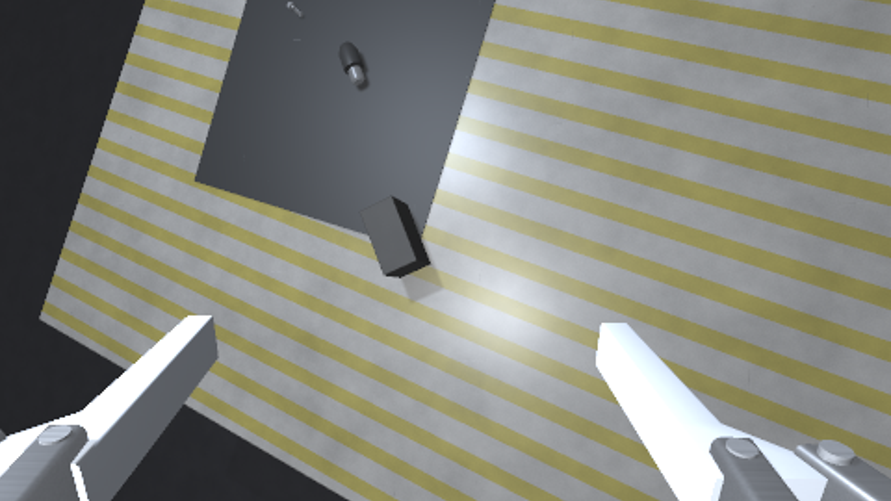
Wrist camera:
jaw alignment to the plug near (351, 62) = left by 2in / up by 3in
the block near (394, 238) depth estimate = 16in
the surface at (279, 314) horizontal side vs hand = left
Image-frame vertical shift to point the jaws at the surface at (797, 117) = up
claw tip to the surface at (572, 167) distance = 13in
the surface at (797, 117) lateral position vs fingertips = right by 11in
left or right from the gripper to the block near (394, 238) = left
